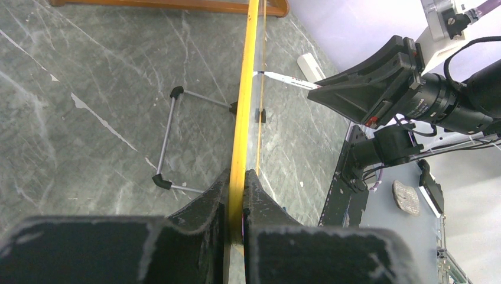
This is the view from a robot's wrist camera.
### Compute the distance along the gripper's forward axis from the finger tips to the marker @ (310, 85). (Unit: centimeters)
20.0 centimetres.

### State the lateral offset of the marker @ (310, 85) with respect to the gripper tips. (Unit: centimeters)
8.7 centimetres to the right.

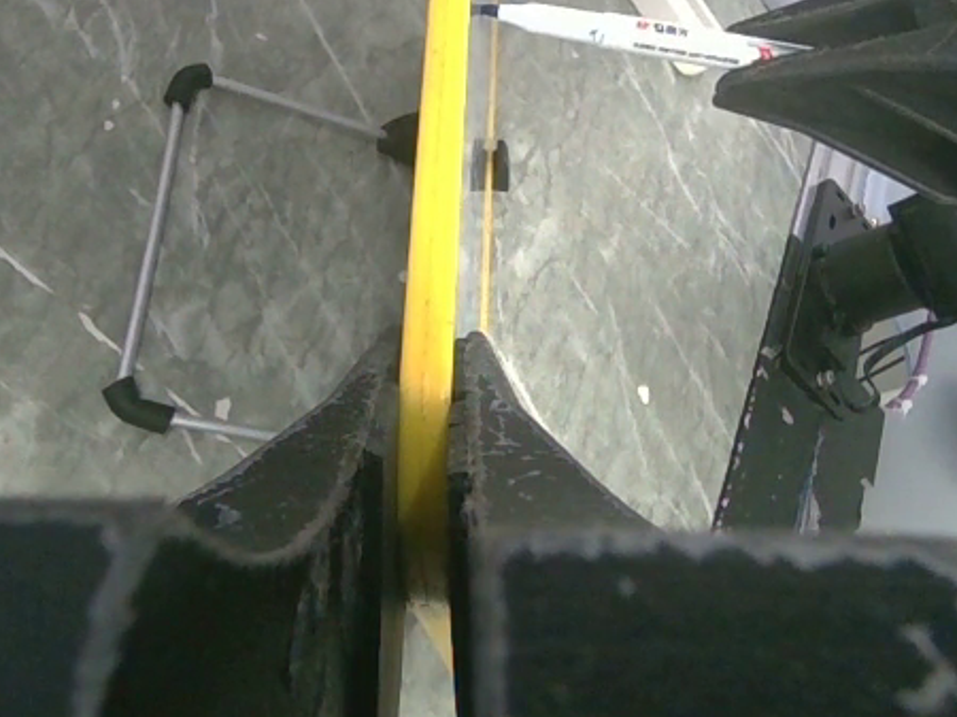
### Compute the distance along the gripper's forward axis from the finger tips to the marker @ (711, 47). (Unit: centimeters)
12.2 centimetres.

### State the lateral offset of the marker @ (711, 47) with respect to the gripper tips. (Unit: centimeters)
7.1 centimetres to the right.

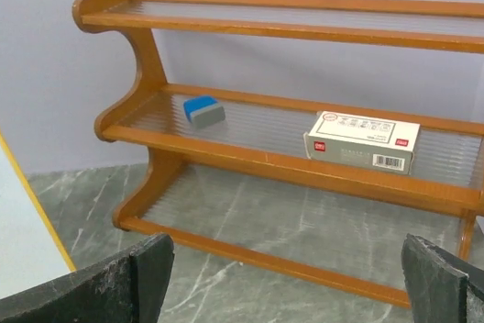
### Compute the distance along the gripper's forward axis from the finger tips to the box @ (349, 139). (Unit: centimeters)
23.1 centimetres.

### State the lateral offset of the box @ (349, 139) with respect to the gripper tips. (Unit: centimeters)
5.5 centimetres to the right.

